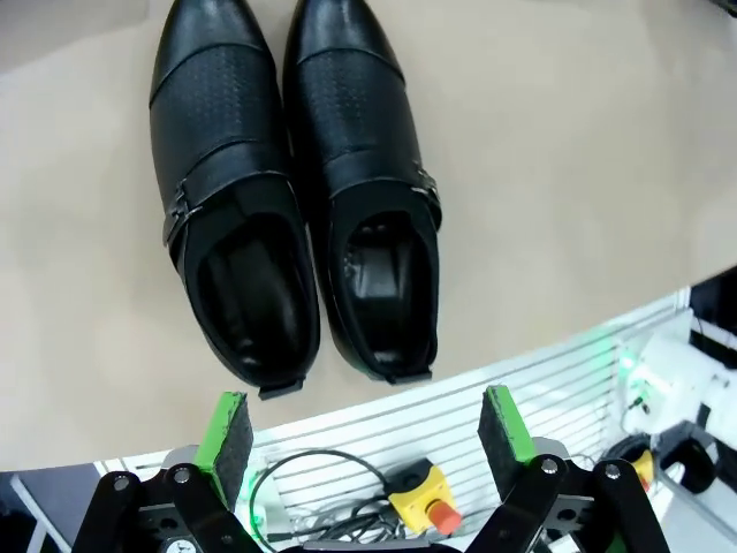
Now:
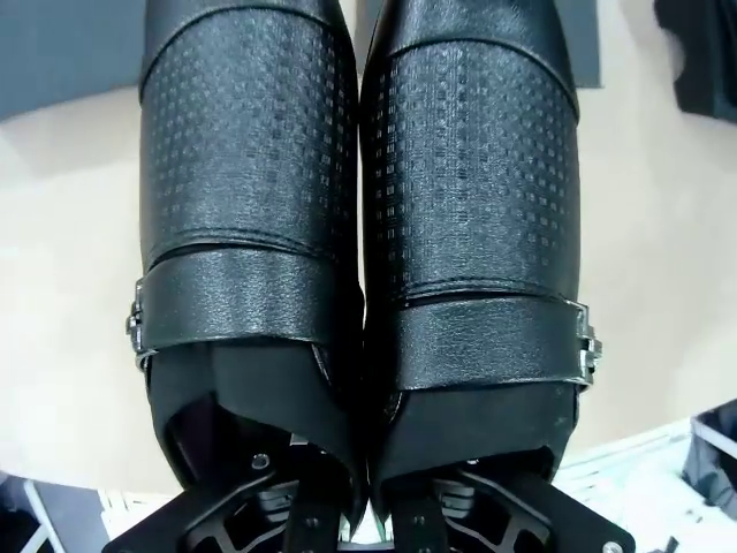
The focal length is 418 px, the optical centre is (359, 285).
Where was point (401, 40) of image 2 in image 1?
moved
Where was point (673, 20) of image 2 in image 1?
out of view
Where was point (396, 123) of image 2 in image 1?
moved
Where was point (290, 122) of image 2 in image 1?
moved
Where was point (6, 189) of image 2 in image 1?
out of view
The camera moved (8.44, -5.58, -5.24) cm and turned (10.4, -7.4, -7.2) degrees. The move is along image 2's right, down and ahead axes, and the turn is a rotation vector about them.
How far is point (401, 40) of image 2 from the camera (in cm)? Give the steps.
In image 1: it moved, so can't triangulate
Depth by eye ≈ 10.8 cm
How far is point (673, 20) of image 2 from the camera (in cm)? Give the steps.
In image 1: out of view, so can't triangulate
Depth by eye ≈ 33.7 cm
